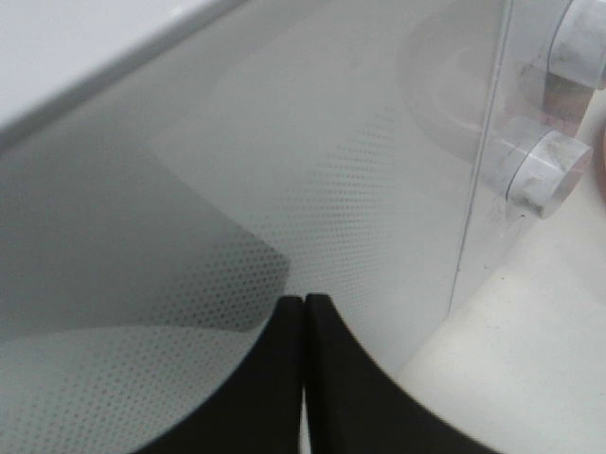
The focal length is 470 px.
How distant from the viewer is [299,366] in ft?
0.29

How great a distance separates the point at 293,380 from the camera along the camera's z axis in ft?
0.26

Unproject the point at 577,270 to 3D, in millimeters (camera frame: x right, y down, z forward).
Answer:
(180, 42, 308)

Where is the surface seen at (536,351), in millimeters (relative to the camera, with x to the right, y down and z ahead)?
(140, 87, 282)

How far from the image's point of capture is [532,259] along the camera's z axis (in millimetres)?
318

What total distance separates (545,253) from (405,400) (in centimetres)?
28.9

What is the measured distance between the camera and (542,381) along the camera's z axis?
0.889ft

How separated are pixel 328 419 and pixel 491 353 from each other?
251mm

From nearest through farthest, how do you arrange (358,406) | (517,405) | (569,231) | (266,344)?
1. (358,406)
2. (266,344)
3. (517,405)
4. (569,231)

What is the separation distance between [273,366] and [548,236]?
0.985ft

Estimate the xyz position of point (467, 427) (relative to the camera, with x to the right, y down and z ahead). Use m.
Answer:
(0.093, 0.123, 0.264)

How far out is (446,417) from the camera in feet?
0.88

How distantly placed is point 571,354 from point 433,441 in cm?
26.6

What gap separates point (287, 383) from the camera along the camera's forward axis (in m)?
0.08

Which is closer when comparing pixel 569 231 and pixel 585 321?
pixel 585 321

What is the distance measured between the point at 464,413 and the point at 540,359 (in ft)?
0.18

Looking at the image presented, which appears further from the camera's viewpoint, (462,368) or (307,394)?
(462,368)

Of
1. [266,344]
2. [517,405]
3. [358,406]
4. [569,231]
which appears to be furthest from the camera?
[569,231]

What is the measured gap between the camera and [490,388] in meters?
0.27

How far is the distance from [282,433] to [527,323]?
0.900ft

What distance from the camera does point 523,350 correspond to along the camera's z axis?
11.15 inches

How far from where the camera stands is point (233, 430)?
6.3cm

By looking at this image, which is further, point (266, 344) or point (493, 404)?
point (493, 404)
